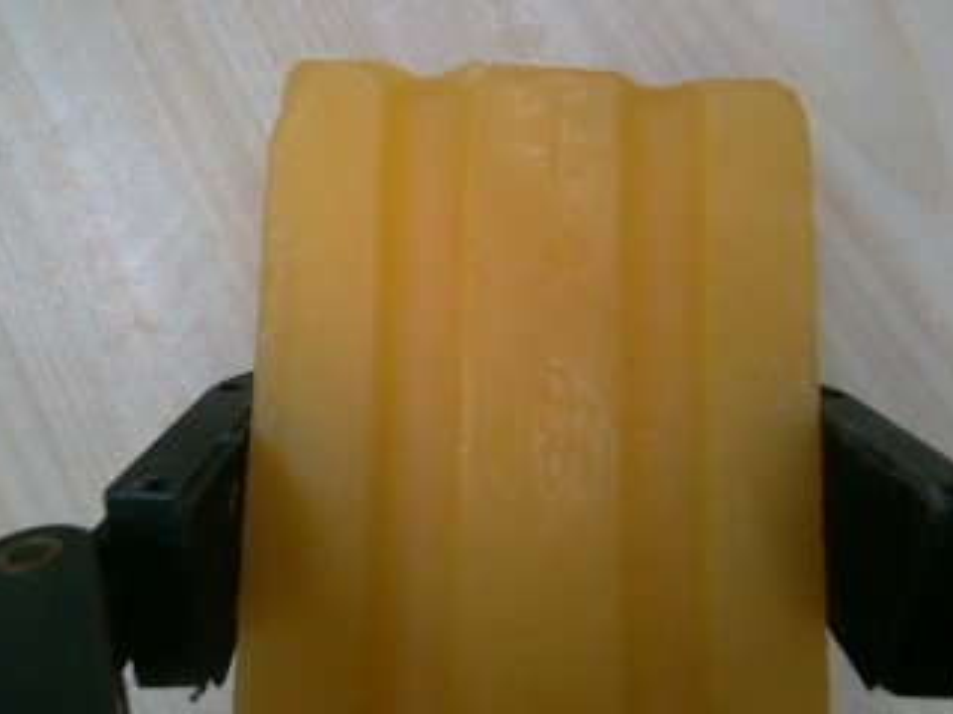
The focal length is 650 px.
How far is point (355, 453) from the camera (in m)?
0.08
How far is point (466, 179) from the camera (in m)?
0.08
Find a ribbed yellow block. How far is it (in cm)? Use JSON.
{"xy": [531, 513], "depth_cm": 7.4}
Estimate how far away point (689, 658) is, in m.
0.07
